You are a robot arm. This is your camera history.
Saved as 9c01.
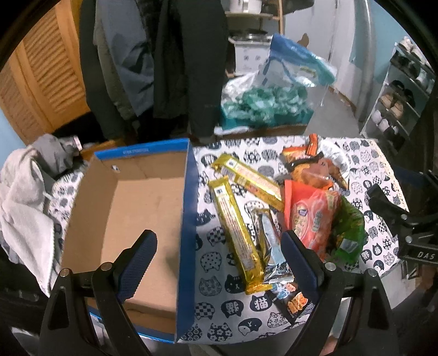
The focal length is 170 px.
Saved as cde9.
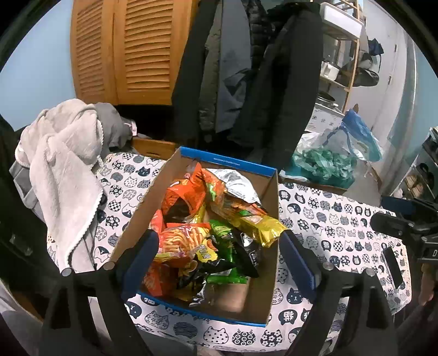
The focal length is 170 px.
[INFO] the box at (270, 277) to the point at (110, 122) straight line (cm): 80.3
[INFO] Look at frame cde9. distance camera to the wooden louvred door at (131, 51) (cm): 49.6
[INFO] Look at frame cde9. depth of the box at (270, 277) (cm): 21.1
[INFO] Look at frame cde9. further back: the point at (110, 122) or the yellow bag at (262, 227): point at (110, 122)
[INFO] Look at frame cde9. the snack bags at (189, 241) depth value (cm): 23.7
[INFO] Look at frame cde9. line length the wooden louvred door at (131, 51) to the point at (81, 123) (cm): 44.8
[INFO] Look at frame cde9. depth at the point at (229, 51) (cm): 43.2
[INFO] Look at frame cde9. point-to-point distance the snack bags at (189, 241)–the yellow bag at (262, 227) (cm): 11.0
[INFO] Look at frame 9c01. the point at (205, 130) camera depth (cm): 50.2
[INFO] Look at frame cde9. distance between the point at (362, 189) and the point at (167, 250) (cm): 165.1
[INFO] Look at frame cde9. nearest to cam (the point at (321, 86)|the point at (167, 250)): point at (167, 250)
